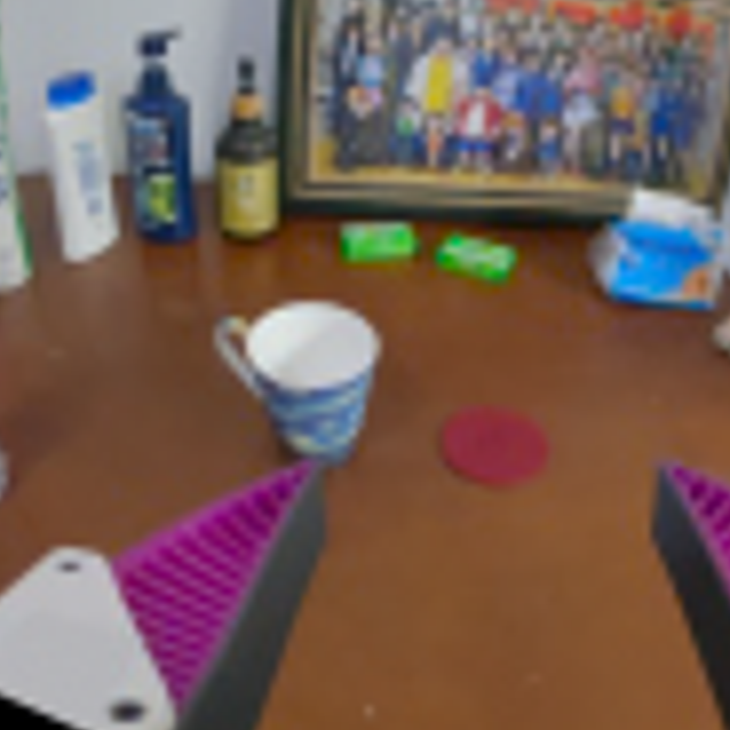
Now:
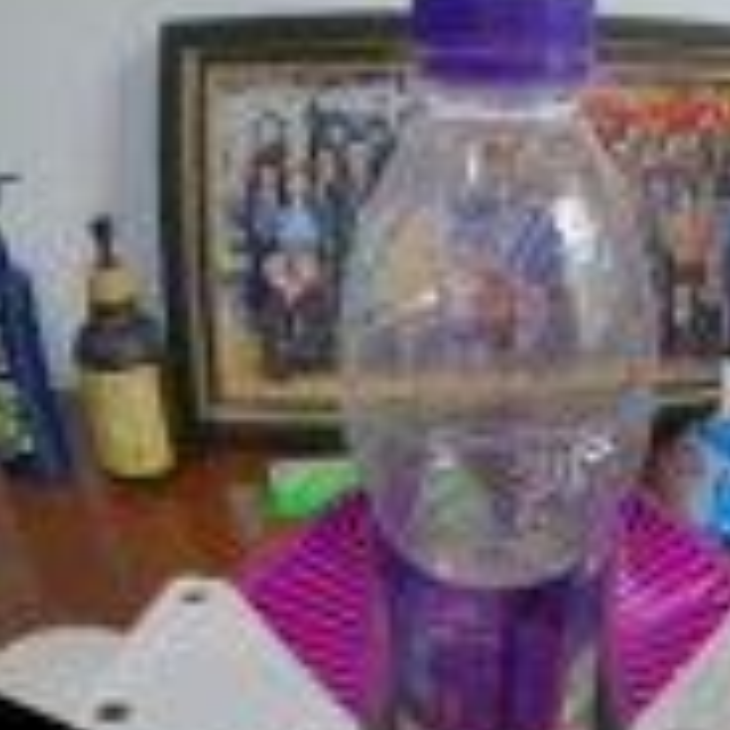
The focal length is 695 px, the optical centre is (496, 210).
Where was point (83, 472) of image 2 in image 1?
[204, 235]
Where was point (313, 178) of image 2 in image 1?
[383, 38]
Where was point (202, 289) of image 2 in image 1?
[302, 108]
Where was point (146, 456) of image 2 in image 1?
[261, 220]
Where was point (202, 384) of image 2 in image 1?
[295, 173]
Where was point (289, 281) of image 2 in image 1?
[361, 105]
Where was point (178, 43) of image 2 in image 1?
out of view
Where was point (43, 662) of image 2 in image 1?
[275, 327]
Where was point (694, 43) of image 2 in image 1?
out of view
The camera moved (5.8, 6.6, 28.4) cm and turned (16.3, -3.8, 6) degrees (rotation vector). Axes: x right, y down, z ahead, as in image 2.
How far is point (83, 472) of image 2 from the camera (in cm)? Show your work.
Same point in image 1: (204, 235)
Lens distortion: too large to triangulate
Depth: about 45.5 cm
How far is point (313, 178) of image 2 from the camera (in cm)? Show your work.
Same point in image 1: (383, 38)
Lens distortion: small
Without the rotation = (383, 38) rotated by (-16.3, 3.8, -6) degrees = (426, 249)
Parallax in x = 426 - 313 = 113 px
Pixels from centre = 426 - 496 = -70 px
Depth = (focal length * move right - pixels from centre * move ahead) / parallax = (695 * 5.8 - (-70) * 28.4) / 113 = (4031 - (-1988)) / 113 = 6019 / 113 = 53.3 cm
